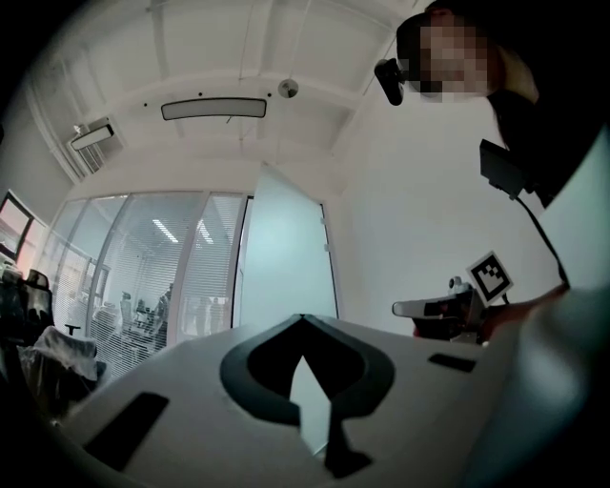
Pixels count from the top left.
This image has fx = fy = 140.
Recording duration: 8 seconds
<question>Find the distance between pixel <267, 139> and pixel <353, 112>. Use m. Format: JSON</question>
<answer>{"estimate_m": 1.50}</answer>
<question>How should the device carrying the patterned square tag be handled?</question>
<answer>It should be held by its body, taking care not to bend, cover or dislodge the tag.</answer>
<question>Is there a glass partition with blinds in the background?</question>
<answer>Yes, there is.</answer>
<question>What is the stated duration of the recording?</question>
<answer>The stated duration of the recording is 8 seconds.</answer>
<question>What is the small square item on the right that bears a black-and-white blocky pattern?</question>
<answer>A fiducial marker.</answer>
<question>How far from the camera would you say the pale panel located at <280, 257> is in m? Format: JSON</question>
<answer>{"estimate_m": 0.95}</answer>
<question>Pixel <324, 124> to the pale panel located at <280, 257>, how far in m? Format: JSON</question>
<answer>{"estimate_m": 2.42}</answer>
